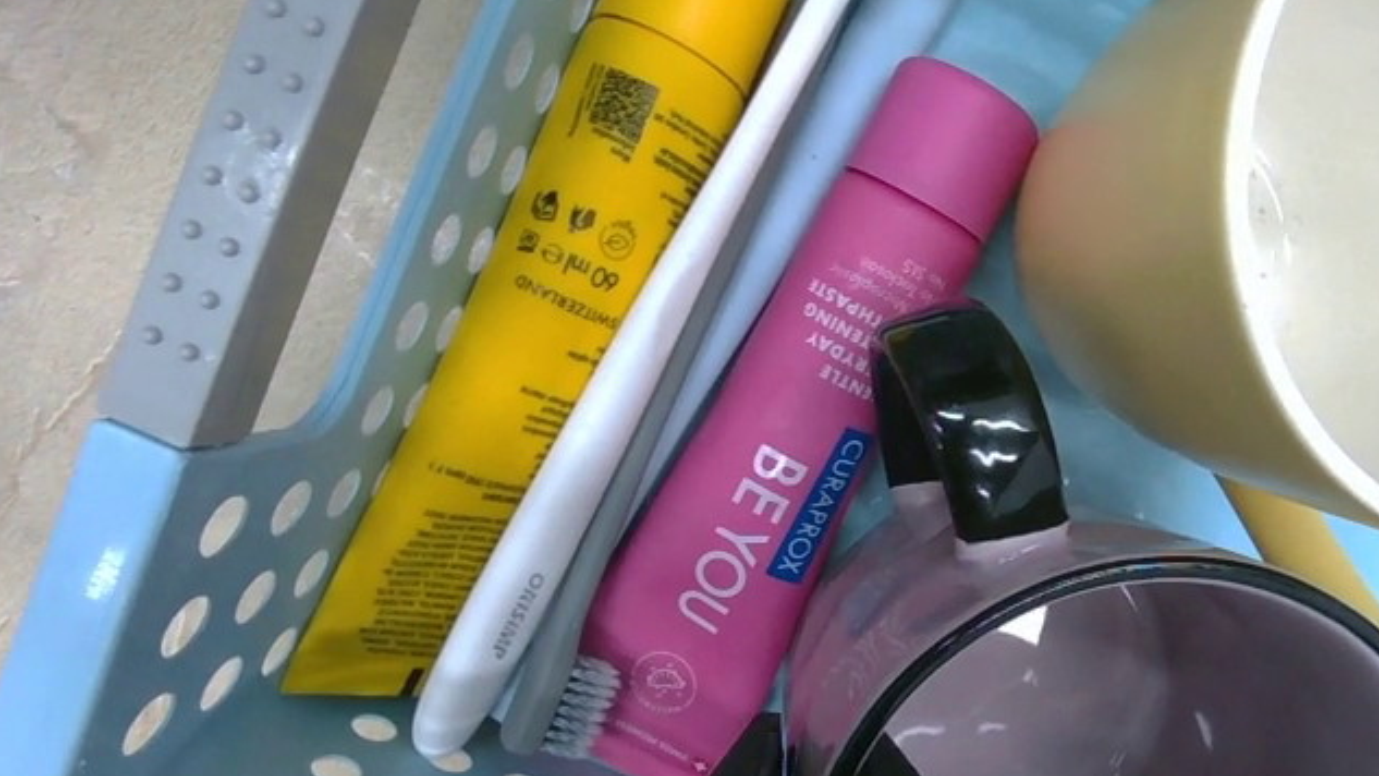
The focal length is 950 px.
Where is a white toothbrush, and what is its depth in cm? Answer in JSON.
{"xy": [539, 541], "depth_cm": 16.6}
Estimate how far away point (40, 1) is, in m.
0.172
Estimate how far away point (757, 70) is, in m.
0.164
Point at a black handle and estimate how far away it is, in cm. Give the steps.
Pixel: (950, 358)
Edges: (939, 312), (989, 540)
Span in the image = √((989 - 939)² + (540 - 312)²) = 233 px
True span ≈ 2.9 cm
Depth = focal length × true span / span in the image = 950 × 2.9 / 233 = 11.8 cm
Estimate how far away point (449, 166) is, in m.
0.137
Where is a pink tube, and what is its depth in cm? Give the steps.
Pixel: (713, 574)
Edges: (620, 770), (963, 72)
Span in the image = √((963 - 620)² + (770 - 72)²) = 778 px
True span ≈ 14.6 cm
Depth = focal length × true span / span in the image = 950 × 14.6 / 778 = 17.8 cm
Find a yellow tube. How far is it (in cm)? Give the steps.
Pixel: (661, 73)
Edges: (472, 296), (600, 355)
Span in the image = √((600 - 472)² + (355 - 296)²) = 141 px
True span ≈ 2.3 cm
Depth = focal length × true span / span in the image = 950 × 2.3 / 141 = 15.5 cm
